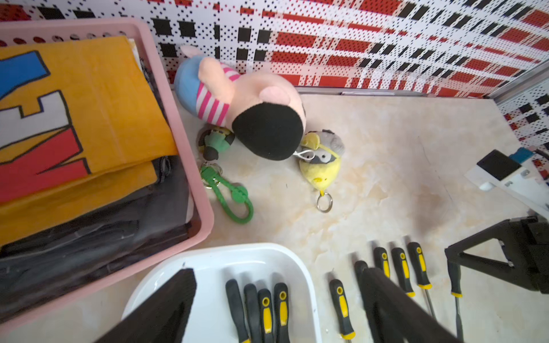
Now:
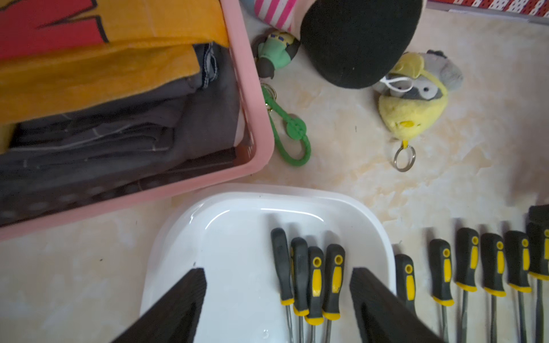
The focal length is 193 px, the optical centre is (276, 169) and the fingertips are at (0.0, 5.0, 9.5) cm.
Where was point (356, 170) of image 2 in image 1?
[291, 218]
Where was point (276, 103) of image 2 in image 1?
[222, 177]
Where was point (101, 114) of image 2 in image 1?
[79, 218]
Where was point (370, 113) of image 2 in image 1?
[296, 172]
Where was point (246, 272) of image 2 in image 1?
[207, 326]
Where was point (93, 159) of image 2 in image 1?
[70, 254]
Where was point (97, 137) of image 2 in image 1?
[77, 237]
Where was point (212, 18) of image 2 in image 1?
[164, 141]
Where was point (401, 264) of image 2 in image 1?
[333, 288]
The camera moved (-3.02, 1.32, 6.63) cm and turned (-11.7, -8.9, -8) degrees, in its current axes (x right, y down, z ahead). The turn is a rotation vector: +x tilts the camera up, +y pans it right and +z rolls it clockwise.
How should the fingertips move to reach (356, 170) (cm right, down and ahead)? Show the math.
Match in image 1: (291, 218)
Lens distortion: small
Without the rotation = (291, 218) rotated by (11.7, 8.9, 8) degrees = (317, 182)
Disparity in x = 317 - 356 = -39 px
Pixels from centre = 317 - 276 = 41 px
Depth = (focal length × move right - pixels from centre × move ahead) / disparity = (193 × (-3.02) - 41 × 6.63) / (-39) = (-582.86 - 271.83) / (-39) = -854.69 / (-39) = 21.9 cm
Right of the camera = (x - centre x) × depth / focal length = (356 - 276) × 21.9 / 193 = 9.1 cm
Down from the camera = (y - centre y) × depth / focal length = (170 - 169) × 21.9 / 193 = 0.1 cm
Offset = (right, down, depth) - fingertips = (9.1, 0.1, 21.9) - (0.0, 5.0, 9.5) = (9.1, -4.9, 12.4) cm
If I closed now, would that point be between the fingertips? no
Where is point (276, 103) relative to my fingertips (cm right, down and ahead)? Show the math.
Match in image 1: (222, 177)
Lens distortion: small, but non-square pixels can throw off triangulation
Depth by eye ≈ 20.2 cm
Right of the camera ≈ 0.0 cm
Down from the camera ≈ -6.5 cm
Offset = (right, down, depth) - fingertips = (0.0, -6.5, 20.2) - (0.0, 5.0, 9.5) = (0.0, -11.5, 10.7) cm
If I closed now, would that point be between the fingertips? no
